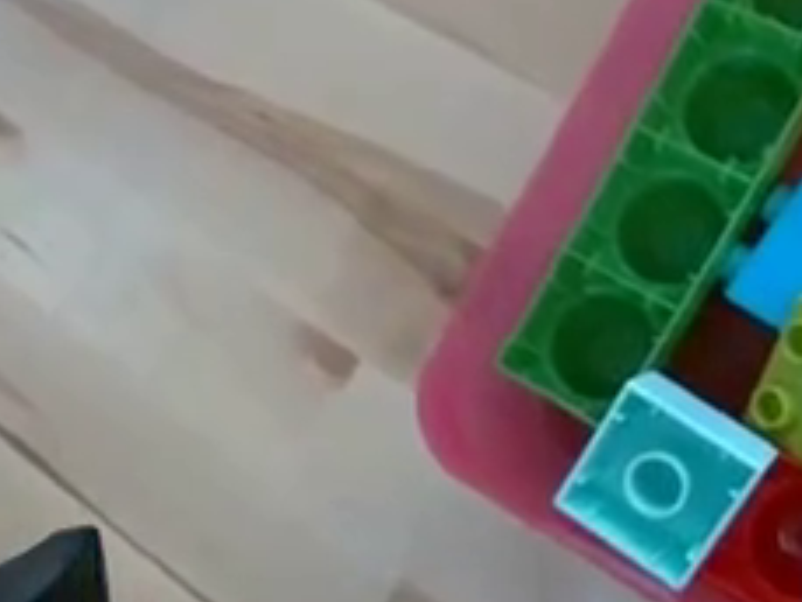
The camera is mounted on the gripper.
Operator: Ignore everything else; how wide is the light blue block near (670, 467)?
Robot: 0.031 m
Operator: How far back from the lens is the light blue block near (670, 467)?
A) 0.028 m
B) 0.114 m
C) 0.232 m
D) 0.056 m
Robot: C
